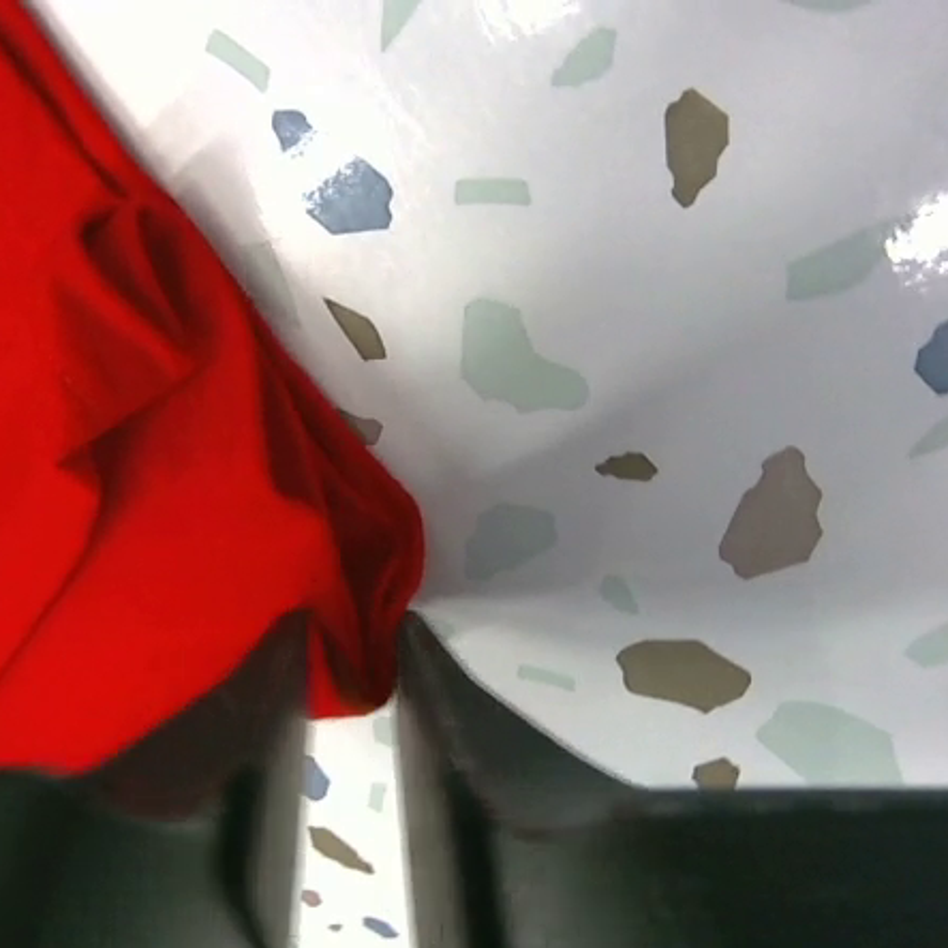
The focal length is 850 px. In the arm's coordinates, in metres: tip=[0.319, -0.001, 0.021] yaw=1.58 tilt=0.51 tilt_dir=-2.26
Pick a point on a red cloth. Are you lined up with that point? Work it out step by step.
Red cloth: at (5, 476)
Spot straight below the gripper: (353, 622)
Offset right in the image: about -0.080 m
Offset up in the image: about 0.012 m
Image right, in the arm's axes = (cos(yaw), sin(yaw)) = (cos(1.58), sin(1.58)) = (-0.009, 1.000)
Image up, in the arm's axes = (-sin(yaw), cos(yaw)) = (-1.000, -0.009)
Move = offset right * image right + offset up * image up = -0.080 * (-0.009, 1.000) + 0.012 * (-1.000, -0.009) = (-0.011, -0.080) m
Target = tip + move = (0.319, -0.001) + (-0.011, -0.080) = (0.308, -0.081) m
Distance to move = sqrt((-0.011)^2 + (-0.080)^2) = 0.081 m
Lined up (within 0.02 m)? 0.081 >= 0.02, so no
